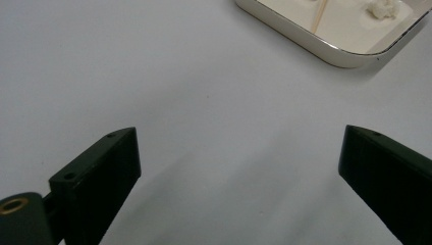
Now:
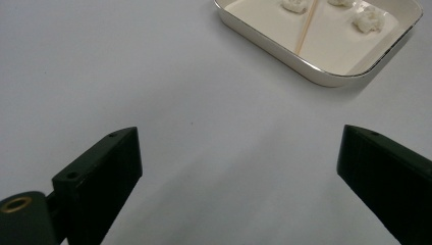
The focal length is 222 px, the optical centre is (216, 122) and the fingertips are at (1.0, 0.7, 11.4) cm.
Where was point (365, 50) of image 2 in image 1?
[380, 35]
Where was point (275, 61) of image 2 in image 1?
[291, 43]
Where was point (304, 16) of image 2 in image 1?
[319, 2]
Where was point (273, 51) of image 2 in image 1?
[289, 32]
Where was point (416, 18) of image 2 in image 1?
[429, 7]
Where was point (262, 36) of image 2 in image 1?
[278, 15]
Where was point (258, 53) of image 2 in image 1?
[273, 35]
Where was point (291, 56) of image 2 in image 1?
[308, 36]
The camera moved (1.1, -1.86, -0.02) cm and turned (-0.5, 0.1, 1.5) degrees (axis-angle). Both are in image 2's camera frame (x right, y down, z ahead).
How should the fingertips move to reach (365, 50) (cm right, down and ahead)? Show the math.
Match in image 1: (380, 35)
Lens distortion: small
Corrected for the turn = (380, 35) rotated by (0.5, -0.1, -1.5) degrees = (378, 29)
Parallax in y = 29 − 50 = -21 px
Pixels from centre = 29 − 122 = -93 px
Depth = (focal length × move down − pixels from centre × move ahead) ÷ parallax = (222 × (-1.86) − (-93) × (-0.02)) ÷ (-21) = (-412.92 − 1.86) ÷ (-21) = -414.78 ÷ (-21) = 19.8 cm
Right of the camera ≈ 13.5 cm
Down from the camera ≈ -6.5 cm
From the fingertips = (right, down, depth) − fingertips = (13.5, -6.5, 19.8) − (1.0, 0.7, 11.4) = (12.5, -7.2, 8.4) cm
Would closing now pinch that exact spot? no
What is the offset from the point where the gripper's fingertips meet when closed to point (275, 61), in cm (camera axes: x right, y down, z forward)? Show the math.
Match in image 1: (291, 43)
Lens distortion: small
Corrected for the turn = (291, 43) rotated by (0.5, -0.1, -1.5) degrees = (289, 39)
Parallax in y = 39 − 61 = -22 px
Pixels from centre = 39 − 122 = -83 px
Depth = (focal length × move down − pixels from centre × move ahead) ÷ parallax = (222 × (-1.86) − (-83) × (-0.02)) ÷ (-22) = (-412.92 − 1.66) ÷ (-22) = -414.58 ÷ (-22) = 18.8 cm
Right of the camera = (x − centre x) × depth ÷ focal length = (275 − 216) × 18.8 ÷ 222 = 5.0 cm
Down from the camera = (y − centre y) × depth ÷ focal length = (61 − 122) × 18.8 ÷ 222 = -5.2 cm
From the fingertips = (right, down, depth) − fingertips = (5.0, -5.2, 18.8) − (1.0, 0.7, 11.4) = (4.0, -5.9, 7.4) cm
Would closing now pinch that exact spot? no
